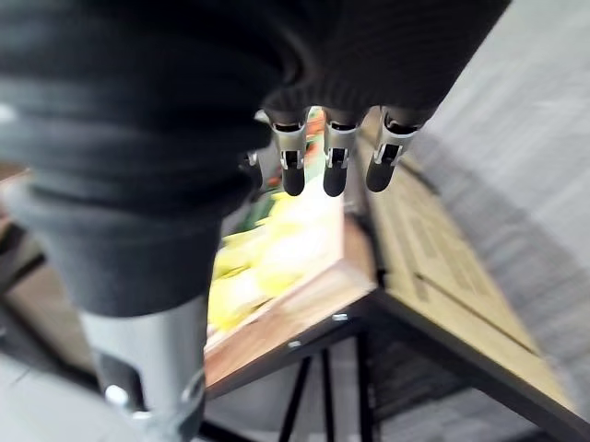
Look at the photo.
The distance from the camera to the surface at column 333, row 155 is 164 mm.
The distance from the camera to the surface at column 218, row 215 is 61 mm.
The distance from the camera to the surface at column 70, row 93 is 41 mm.
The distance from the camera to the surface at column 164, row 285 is 62 mm.
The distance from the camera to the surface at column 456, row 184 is 901 mm.
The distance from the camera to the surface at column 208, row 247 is 65 mm.
